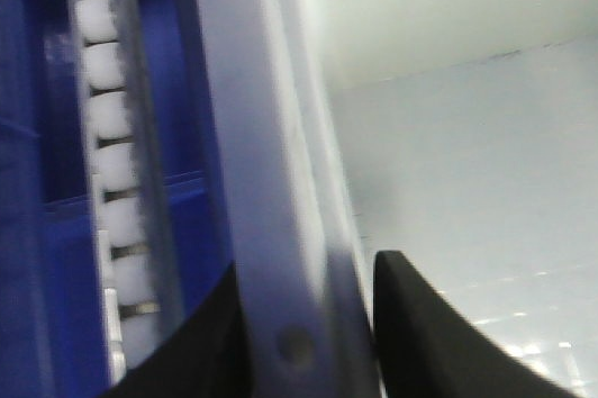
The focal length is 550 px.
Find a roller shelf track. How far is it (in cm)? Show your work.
Pixel: (141, 301)
Edge pixels: (84, 147), (156, 139)
Size in pixels = √((156 − 84)² + (147 − 139)²) = 72 px
Physical size ≈ 4.4 cm
Distance from the camera = focal length × physical size ÷ size in pixels = 550 × 4.4 ÷ 72 = 33.6 cm
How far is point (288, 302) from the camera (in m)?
0.097
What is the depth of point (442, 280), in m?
0.305
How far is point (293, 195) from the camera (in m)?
0.103
